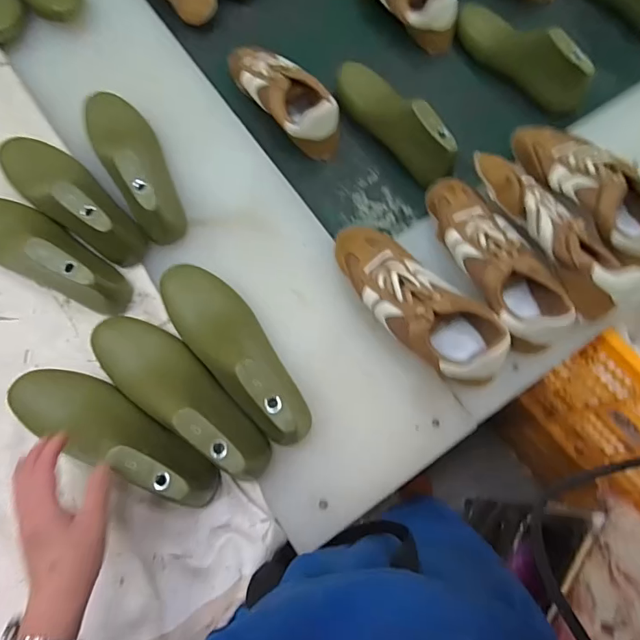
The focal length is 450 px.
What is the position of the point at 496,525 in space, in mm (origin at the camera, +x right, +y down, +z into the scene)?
(368, 427, 931)

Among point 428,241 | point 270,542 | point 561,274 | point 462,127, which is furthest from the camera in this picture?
point 462,127

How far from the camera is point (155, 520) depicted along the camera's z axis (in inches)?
18.24

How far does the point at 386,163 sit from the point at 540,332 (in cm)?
34.4

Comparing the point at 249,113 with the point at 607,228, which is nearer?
the point at 607,228

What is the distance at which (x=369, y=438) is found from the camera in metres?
0.504

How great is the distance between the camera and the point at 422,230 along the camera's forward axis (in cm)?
60.2

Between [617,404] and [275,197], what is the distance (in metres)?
0.654

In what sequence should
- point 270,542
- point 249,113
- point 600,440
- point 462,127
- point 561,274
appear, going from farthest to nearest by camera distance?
point 600,440
point 462,127
point 249,113
point 561,274
point 270,542

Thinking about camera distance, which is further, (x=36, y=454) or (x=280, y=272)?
(x=280, y=272)

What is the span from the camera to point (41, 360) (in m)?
0.540

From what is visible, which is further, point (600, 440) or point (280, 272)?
point (600, 440)

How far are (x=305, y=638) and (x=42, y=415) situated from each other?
1.319ft

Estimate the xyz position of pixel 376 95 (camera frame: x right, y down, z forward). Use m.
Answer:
(0.085, -0.334, 0.666)

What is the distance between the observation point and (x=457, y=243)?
0.530 metres

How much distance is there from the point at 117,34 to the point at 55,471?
2.166ft

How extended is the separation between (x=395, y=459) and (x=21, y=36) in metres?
0.838

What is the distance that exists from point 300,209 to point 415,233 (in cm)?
16.0

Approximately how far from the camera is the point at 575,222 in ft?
1.751

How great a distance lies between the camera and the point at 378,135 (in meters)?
0.679

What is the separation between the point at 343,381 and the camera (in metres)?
0.511

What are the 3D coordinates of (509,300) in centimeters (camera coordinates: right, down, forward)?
(24.0, -2.5, 56.7)

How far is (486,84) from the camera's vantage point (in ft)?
2.431
